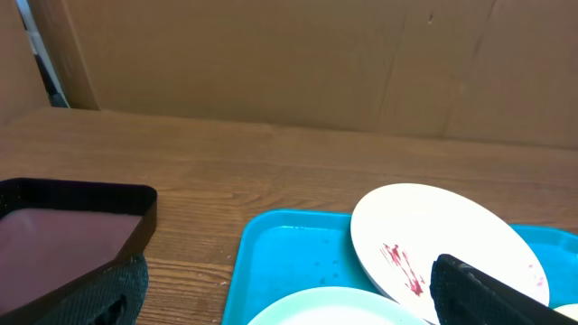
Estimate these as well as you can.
the white plate seen at (416, 222) distance from fingertips ... 12 inches
the tray seen at (295, 257) from gripper fingertips ... 9 inches
